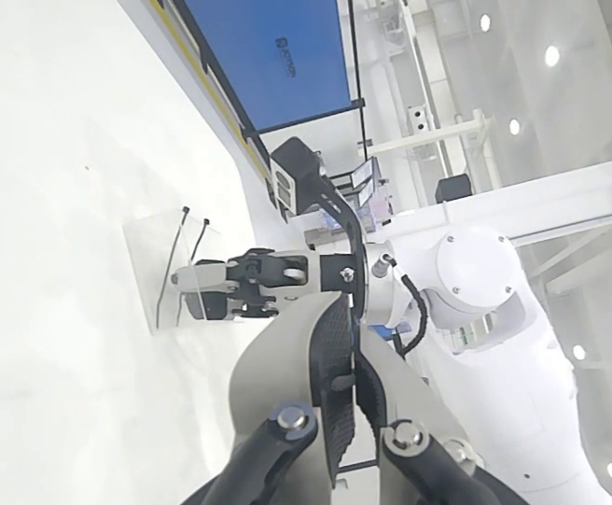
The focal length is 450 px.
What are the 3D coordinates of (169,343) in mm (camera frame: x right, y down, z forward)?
(-120, 81, 377)

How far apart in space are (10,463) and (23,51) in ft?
0.819

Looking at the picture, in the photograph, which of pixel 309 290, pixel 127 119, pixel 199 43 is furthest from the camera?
pixel 199 43

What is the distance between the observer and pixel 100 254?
1.051 feet

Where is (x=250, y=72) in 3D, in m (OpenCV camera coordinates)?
(-0.328, -1.089, 2.903)

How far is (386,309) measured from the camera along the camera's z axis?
13.41 inches

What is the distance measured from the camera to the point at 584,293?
3922 millimetres

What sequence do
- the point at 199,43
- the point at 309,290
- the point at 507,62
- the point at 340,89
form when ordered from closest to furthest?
the point at 309,290, the point at 199,43, the point at 340,89, the point at 507,62

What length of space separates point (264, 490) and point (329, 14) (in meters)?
2.825

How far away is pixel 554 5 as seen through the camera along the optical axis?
3816 millimetres

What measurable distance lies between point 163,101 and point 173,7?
2.420 meters

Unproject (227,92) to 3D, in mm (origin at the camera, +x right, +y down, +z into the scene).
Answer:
(-496, -1008, 3032)

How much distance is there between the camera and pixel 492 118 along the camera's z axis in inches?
192.44

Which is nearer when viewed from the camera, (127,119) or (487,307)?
(487,307)

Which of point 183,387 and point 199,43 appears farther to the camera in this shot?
point 199,43

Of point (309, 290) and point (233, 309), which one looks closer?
point (309, 290)

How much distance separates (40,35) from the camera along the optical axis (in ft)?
1.074

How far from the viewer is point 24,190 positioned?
26.7 cm

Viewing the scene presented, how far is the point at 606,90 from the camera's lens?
3.338 meters

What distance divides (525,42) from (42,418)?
502.5cm

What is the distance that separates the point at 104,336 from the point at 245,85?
115.07 inches

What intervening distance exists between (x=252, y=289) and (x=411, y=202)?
16.040ft

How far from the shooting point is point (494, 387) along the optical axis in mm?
320
